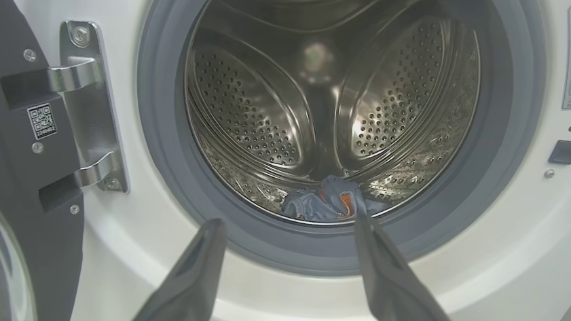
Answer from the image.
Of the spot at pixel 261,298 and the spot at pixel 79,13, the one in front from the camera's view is the spot at pixel 79,13.
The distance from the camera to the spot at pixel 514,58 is 0.227 m.
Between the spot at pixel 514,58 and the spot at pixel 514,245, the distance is 0.176 m.
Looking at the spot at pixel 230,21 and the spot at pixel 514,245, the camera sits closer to the spot at pixel 514,245.
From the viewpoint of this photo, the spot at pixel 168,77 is 0.271 m away.
